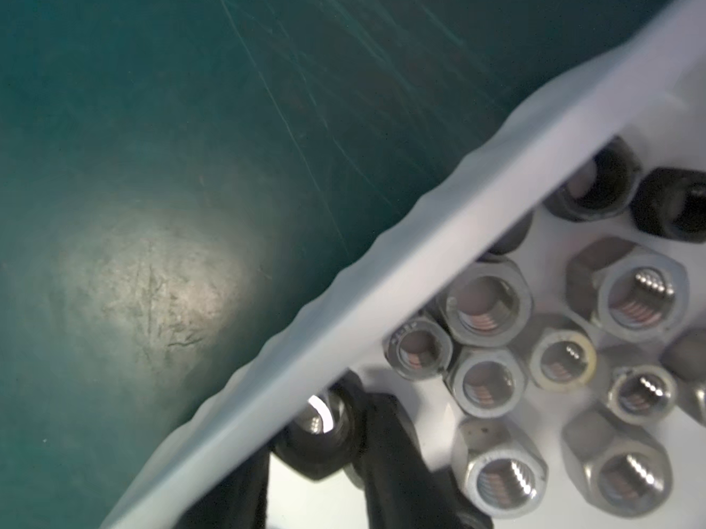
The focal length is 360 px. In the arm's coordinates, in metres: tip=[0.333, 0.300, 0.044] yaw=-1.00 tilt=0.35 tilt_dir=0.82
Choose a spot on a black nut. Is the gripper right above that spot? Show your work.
Black nut: pixel (314, 435)
Going straight down, the gripper lands at: (322, 437)
Gap right in the picture ≈ -0.002 m
Gap up in the picture ≈ 0.005 m
Picture right, in the arm's axes = (cos(yaw), sin(yaw)) = (cos(-1.00), sin(-1.00)) = (0.540, -0.841)
Picture up, in the arm's axes = (-sin(yaw), cos(yaw)) = (0.841, 0.540)
Move = gap right × picture right + gap up × picture up = -0.002 × (0.540, -0.841) + 0.005 × (0.841, 0.540) = (0.003, 0.004) m
New position = tip + move = (0.333, 0.300) + (0.003, 0.004) = (0.336, 0.304) m
Distance to move = √(0.003² + 0.004²) = 0.005 m
Lined up (within 0.02 m)? 0.005 < 0.02, so yes
